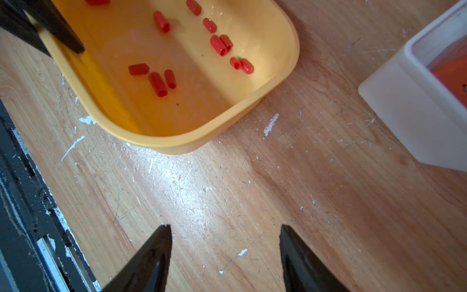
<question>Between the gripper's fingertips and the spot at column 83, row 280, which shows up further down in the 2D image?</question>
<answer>The spot at column 83, row 280 is further down in the 2D image.</answer>
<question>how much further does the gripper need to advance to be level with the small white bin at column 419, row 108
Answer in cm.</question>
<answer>I'd say 6.0 centimetres.</answer>
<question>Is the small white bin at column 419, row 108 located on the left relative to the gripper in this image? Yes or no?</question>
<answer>no</answer>
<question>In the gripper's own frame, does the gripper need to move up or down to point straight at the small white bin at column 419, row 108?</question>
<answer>It's up.</answer>
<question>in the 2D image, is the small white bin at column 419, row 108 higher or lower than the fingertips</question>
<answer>The small white bin at column 419, row 108 is higher in the 2D image.</answer>
